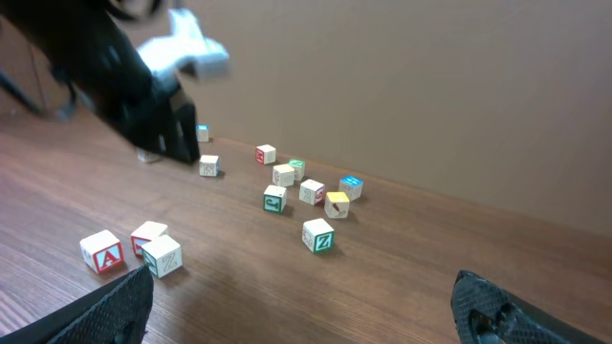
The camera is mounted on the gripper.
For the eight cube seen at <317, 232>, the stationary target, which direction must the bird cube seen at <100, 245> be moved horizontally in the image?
Right.

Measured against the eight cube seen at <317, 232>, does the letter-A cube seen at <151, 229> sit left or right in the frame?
Left.

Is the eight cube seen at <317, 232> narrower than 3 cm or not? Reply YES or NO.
NO.

